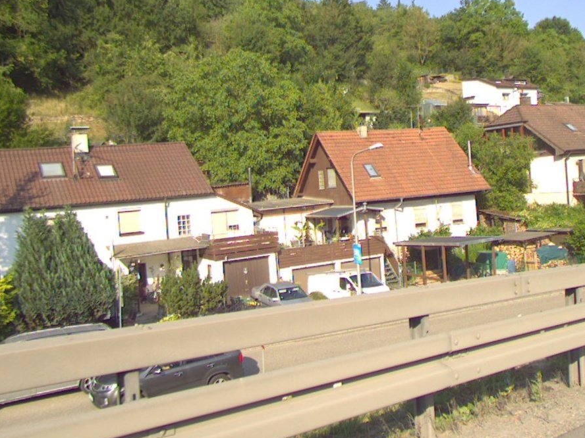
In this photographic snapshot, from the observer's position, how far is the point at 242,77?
1845 inches

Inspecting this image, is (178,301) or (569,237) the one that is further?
(569,237)

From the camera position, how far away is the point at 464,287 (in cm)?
3551

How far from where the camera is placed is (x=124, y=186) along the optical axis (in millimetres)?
33552

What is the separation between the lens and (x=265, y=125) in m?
48.8

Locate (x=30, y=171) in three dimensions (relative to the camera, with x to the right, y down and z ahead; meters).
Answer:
(-13.05, -2.27, 32.58)

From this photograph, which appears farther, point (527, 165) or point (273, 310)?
point (527, 165)

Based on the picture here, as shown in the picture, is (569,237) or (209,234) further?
(569,237)

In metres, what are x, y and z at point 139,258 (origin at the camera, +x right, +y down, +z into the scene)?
(-7.78, 1.90, 33.57)

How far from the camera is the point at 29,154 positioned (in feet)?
110

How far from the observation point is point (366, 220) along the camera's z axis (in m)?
39.1

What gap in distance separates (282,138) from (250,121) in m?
2.53

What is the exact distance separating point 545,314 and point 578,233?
1062cm

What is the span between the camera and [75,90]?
211 ft

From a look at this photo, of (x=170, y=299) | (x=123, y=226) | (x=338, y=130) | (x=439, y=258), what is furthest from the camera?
(x=338, y=130)

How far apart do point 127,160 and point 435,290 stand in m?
17.9

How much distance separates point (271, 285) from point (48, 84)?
44707mm

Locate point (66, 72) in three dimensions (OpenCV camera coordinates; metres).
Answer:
(-22.82, -14.30, 65.58)

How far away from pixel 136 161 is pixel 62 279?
44.2 ft

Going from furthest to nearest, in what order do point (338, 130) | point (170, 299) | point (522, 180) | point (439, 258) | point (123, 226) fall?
point (522, 180) → point (338, 130) → point (439, 258) → point (123, 226) → point (170, 299)

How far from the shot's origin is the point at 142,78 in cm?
5404

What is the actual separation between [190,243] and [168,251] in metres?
1.60

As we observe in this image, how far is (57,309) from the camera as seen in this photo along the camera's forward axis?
75.0 ft
